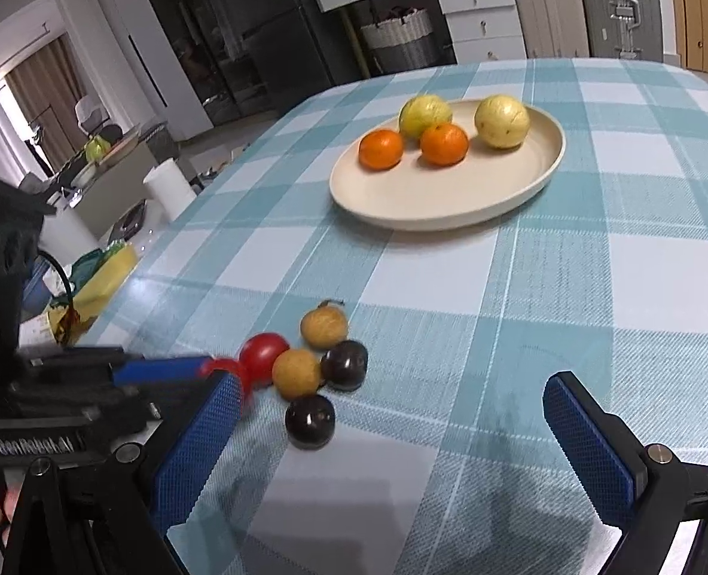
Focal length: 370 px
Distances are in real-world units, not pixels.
[INFO] dist the point at x=650, y=364 to the point at x=90, y=288: 0.721 m
[INFO] depth reading for the point at x=90, y=288: 0.521 m
[INFO] the point at x=275, y=36 camera depth: 1.832 m
[INFO] real distance the point at x=189, y=248 to the point at x=200, y=295: 0.102 m
[INFO] depth reading for the point at x=650, y=364: 0.133 m
